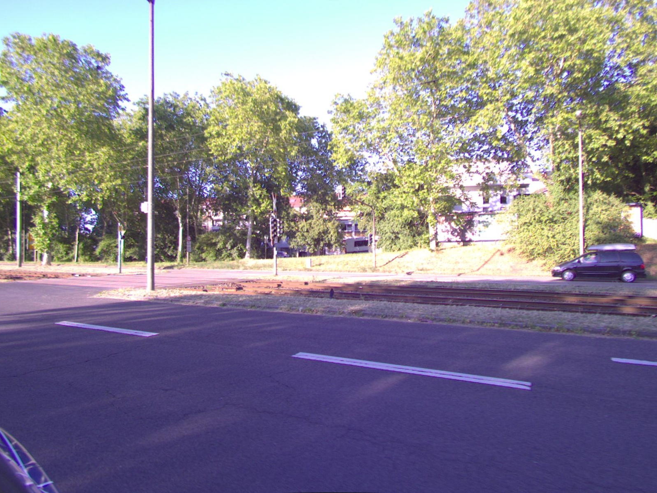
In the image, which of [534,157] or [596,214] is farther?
[534,157]

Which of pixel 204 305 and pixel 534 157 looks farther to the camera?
pixel 534 157

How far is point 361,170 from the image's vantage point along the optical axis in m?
49.7

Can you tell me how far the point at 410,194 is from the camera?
37009 mm

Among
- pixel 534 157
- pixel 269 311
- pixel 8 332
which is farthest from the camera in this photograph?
pixel 534 157

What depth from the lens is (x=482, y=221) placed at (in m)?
39.5

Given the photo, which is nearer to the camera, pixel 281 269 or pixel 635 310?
pixel 635 310

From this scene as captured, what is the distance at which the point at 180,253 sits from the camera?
49.8 m

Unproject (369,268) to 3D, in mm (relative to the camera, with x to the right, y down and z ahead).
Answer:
(3519, 1785, 34826)

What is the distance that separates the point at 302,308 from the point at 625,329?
21.5 feet

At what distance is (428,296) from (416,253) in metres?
23.4

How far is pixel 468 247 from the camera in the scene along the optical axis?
40195mm

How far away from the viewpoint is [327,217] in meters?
50.9

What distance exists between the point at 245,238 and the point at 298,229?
230 inches

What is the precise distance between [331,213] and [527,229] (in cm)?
2416

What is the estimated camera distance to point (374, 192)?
41794 millimetres

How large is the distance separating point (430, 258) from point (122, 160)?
32881 millimetres

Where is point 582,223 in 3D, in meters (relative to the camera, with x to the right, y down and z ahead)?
(17.90, -1.55, 28.46)

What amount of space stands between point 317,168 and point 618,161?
1352 inches

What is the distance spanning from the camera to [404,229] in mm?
41359

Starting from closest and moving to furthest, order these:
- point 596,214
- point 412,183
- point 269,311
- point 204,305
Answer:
point 269,311 < point 204,305 < point 596,214 < point 412,183

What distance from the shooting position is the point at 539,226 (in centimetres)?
2997

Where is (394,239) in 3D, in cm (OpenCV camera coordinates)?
(688, -71, 4245)
